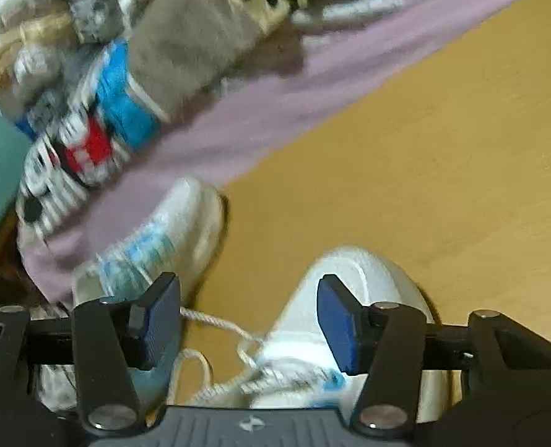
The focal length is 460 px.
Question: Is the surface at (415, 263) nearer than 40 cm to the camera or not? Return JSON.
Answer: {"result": true}

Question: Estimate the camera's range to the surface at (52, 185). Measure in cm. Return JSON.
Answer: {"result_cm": 69.0}

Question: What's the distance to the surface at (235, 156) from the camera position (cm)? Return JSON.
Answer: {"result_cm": 59.2}

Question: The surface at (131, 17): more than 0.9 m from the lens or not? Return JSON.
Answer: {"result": false}

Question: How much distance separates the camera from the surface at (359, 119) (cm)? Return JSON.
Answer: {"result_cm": 44.0}

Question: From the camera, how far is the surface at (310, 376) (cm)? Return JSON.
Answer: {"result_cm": 22.3}

